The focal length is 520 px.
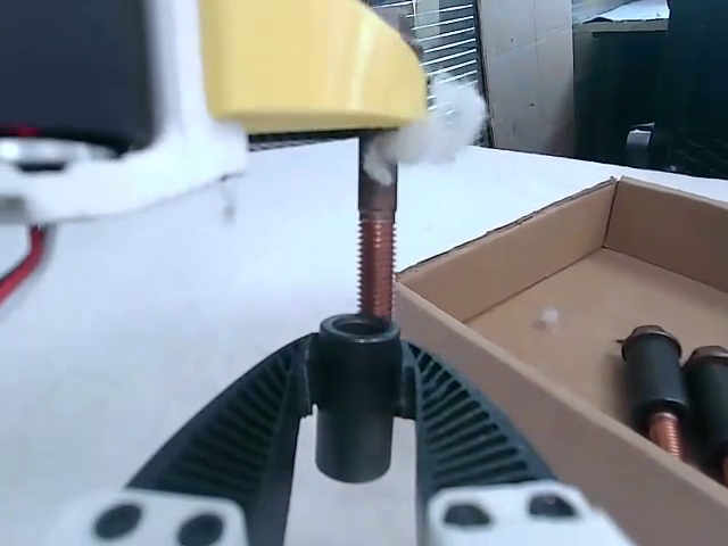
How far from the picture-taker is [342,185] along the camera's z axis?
437 mm

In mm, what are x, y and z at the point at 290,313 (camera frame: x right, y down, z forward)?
(-38, 27, 290)

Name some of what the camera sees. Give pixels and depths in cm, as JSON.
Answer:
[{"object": "black sleeve", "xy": [356, 393], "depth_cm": 11.3}]

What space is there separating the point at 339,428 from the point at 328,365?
14 mm

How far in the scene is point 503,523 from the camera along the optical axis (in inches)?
2.77

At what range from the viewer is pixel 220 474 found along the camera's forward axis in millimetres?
82

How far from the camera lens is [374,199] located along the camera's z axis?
120 millimetres

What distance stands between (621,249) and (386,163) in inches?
8.67

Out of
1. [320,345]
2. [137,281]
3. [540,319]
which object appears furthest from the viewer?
[137,281]

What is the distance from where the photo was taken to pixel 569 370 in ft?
0.709

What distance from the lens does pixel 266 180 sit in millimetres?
480

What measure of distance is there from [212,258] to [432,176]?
185 mm

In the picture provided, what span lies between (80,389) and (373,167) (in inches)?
8.63

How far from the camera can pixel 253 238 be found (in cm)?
37.8

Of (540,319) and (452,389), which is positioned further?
(540,319)

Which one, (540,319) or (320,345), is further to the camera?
(540,319)

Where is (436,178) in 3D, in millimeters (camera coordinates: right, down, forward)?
(64, -71, 418)

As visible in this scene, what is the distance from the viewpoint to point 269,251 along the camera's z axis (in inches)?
14.02
